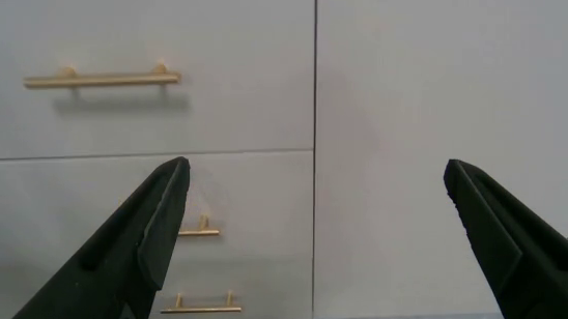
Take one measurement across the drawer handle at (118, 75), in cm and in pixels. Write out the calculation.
Real size ≈ 13.4 cm
Edge pixels: (24, 79), (179, 73)
Size in pixels = √((179 - 24)² + (79 - 73)²) = 155 px
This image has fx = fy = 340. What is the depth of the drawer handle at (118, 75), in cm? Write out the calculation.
Distance = focal length · real size / size in pixels = 340 · 13.4 / 155 = 29.4 cm
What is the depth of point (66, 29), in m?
0.272
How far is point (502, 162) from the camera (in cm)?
40.6
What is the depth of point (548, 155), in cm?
40.0
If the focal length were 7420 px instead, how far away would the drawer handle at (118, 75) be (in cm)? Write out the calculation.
Distance = focal length · real size / size in pixels = 7420 · 13.4 / 155 = 641.5 cm
